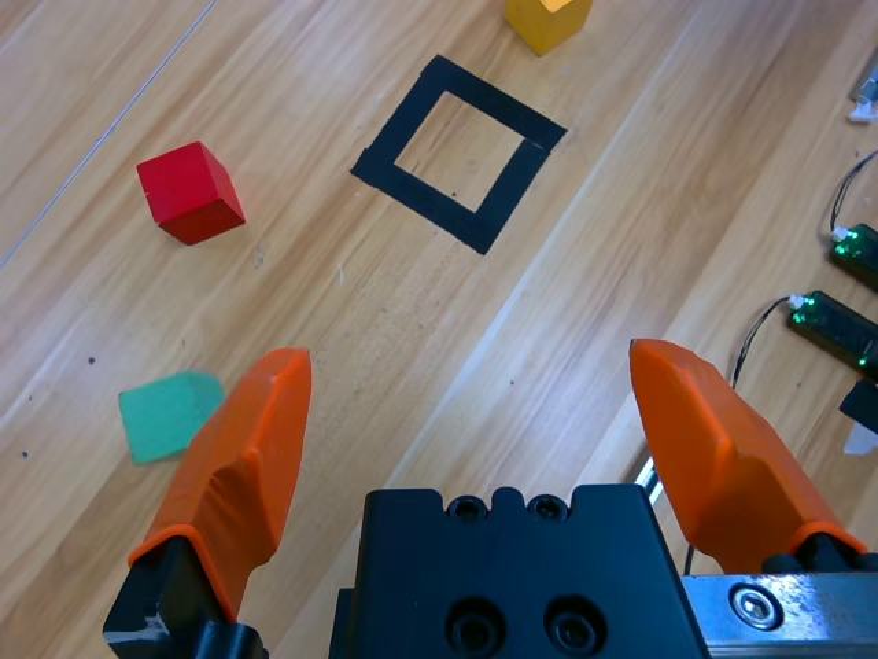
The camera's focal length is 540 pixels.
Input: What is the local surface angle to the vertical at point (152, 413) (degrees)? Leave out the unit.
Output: 89
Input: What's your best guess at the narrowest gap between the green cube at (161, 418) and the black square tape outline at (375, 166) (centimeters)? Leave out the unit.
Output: 15
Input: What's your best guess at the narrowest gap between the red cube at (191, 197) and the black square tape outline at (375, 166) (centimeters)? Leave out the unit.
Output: 7
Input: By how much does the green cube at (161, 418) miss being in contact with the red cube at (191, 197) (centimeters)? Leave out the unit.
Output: 8
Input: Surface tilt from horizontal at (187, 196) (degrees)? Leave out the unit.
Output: 1
